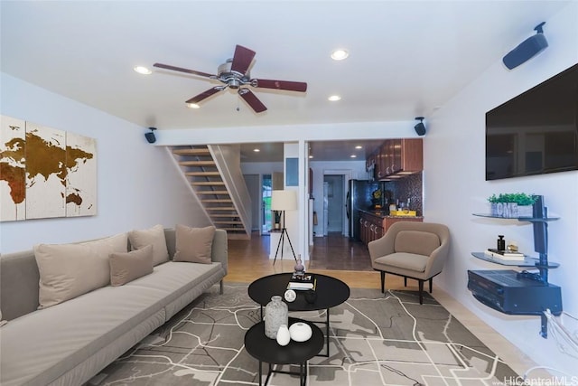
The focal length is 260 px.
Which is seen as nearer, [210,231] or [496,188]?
[496,188]

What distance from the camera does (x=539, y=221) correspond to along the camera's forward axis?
1.79 m

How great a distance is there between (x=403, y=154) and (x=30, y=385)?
4697 millimetres

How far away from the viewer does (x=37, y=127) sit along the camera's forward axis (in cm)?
287

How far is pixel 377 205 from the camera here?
6.64 m

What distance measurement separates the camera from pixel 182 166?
5.56 m

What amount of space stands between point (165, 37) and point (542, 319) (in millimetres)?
3536

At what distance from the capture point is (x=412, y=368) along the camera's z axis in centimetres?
192

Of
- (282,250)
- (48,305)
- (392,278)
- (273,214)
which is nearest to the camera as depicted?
(48,305)

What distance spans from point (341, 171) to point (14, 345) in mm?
7600

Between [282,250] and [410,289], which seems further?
[282,250]

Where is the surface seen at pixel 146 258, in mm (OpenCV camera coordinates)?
(-1418, 648, 2570)

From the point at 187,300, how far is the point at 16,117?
2.62 meters

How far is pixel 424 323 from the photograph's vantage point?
8.48ft

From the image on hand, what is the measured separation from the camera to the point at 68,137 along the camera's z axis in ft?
10.6

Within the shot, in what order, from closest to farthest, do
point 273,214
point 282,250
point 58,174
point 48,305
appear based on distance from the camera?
point 48,305
point 58,174
point 282,250
point 273,214

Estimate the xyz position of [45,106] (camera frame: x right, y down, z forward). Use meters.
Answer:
(-2.83, -1.01, 3.00)

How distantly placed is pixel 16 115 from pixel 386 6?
3671 millimetres

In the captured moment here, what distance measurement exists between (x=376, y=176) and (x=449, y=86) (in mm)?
3707

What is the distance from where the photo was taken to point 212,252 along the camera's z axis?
331cm

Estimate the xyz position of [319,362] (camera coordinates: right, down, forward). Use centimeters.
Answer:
(23, 130, 197)

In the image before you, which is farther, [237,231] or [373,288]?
[237,231]

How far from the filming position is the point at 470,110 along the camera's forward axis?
283 centimetres
